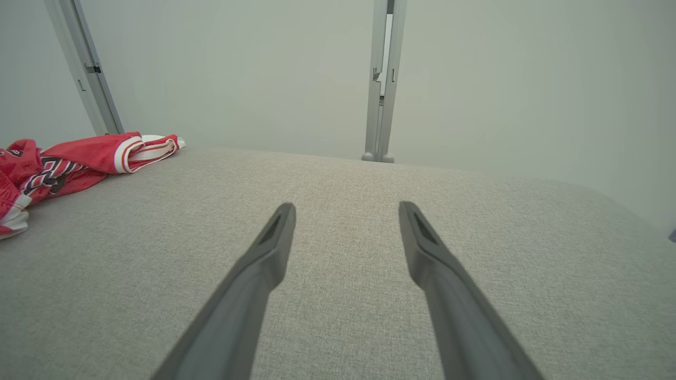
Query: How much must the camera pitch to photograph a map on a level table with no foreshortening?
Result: About 57°
